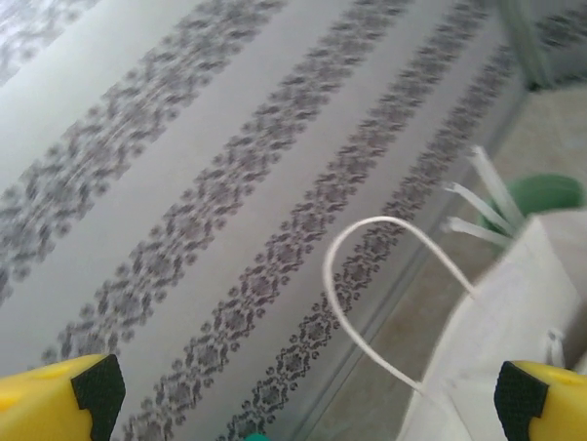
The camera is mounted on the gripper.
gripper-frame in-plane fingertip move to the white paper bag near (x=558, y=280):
right 7.7 inches, down 3.5 inches
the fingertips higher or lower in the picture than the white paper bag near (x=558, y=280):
lower
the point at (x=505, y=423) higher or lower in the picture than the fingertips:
lower
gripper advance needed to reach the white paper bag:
7.3 inches
